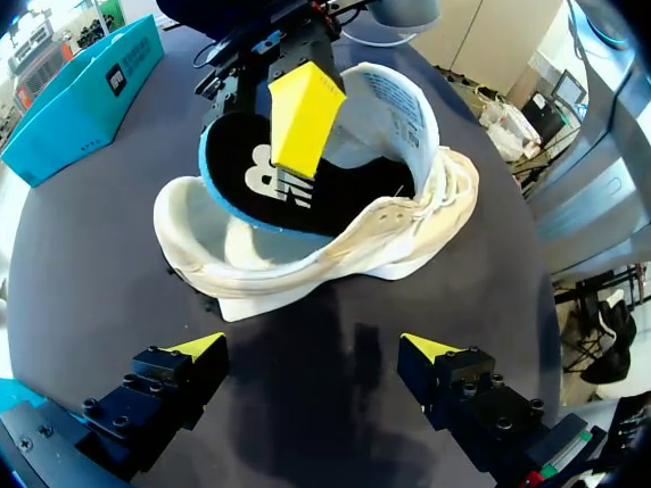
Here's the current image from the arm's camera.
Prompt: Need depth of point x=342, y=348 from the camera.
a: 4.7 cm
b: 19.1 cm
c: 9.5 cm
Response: b: 19.1 cm

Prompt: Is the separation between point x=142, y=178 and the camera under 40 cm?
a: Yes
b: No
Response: a: Yes

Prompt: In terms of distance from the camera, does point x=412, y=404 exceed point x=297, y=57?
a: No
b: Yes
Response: b: Yes

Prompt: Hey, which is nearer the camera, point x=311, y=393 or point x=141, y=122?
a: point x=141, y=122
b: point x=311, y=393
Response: b: point x=311, y=393

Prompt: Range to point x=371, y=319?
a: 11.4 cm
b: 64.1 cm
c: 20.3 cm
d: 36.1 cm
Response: c: 20.3 cm

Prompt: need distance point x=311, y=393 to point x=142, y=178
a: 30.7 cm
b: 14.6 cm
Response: a: 30.7 cm

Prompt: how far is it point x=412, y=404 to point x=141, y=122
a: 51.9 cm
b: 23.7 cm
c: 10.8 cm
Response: a: 51.9 cm

